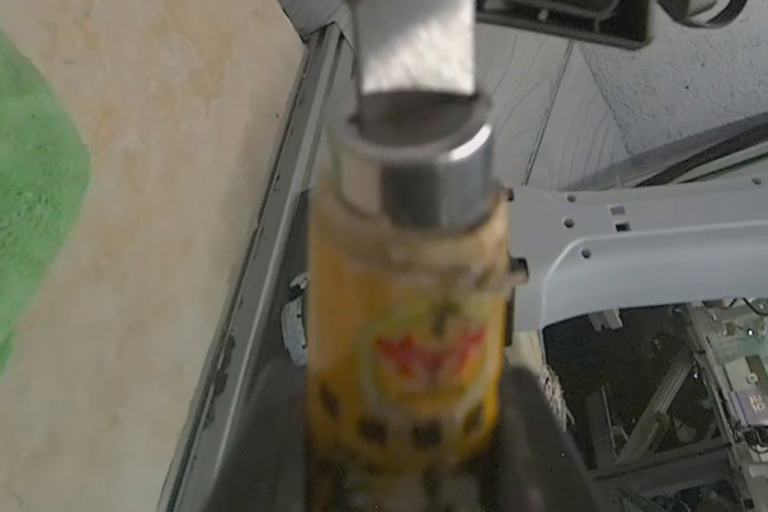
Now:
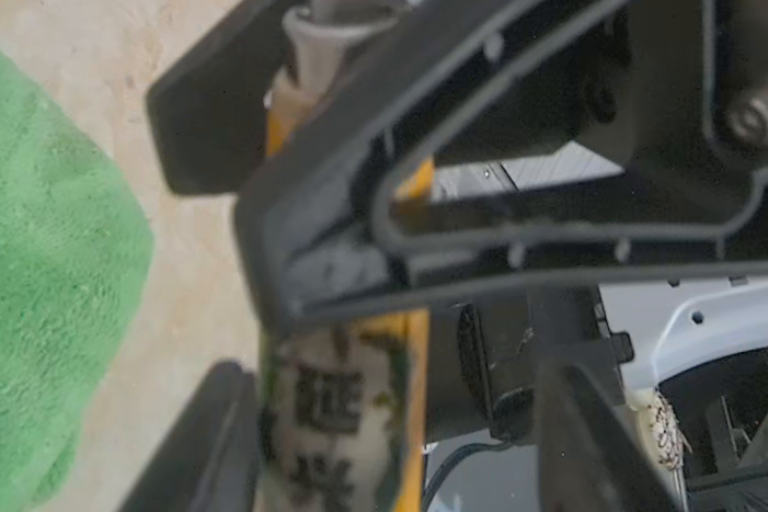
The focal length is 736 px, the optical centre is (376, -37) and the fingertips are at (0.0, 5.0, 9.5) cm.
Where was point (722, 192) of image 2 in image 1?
out of view
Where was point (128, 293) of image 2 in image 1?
[69, 205]
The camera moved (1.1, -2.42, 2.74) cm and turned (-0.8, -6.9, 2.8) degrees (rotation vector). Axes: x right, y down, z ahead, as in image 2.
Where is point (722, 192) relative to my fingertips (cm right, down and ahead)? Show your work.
In image 1: out of view, so can't triangulate
Estimated depth ≈ 9.7 cm
Right of the camera ≈ 4.5 cm
Down from the camera ≈ 2.8 cm
Offset = (right, down, depth) - fingertips = (4.5, 2.8, 9.7) - (0.0, 5.0, 9.5) = (4.5, -2.2, 0.2) cm
Would closing now pinch that exact spot? no
